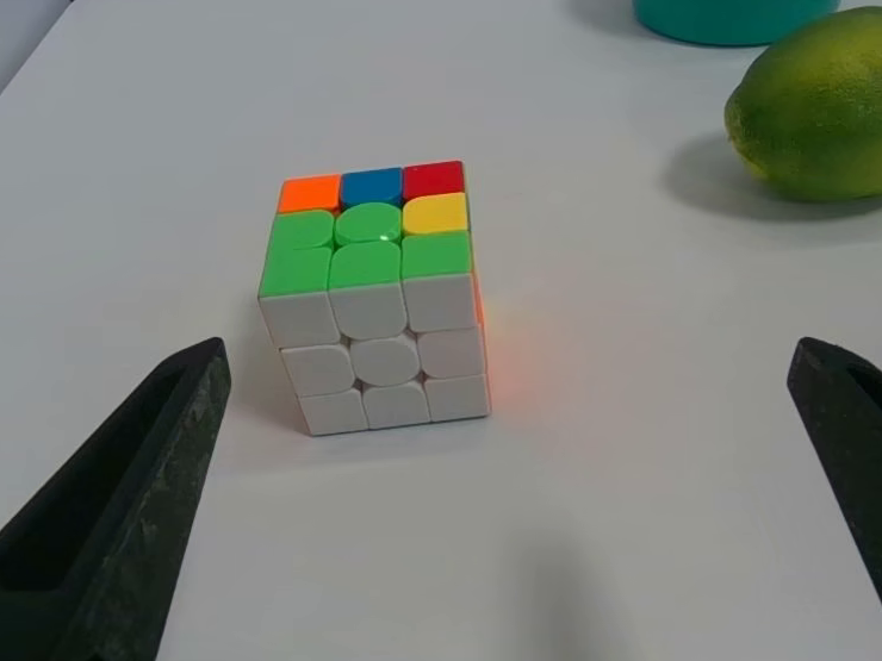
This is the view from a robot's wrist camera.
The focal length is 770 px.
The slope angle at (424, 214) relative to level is 5 degrees.
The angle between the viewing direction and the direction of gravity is 48 degrees.
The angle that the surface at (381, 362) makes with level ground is 89 degrees.
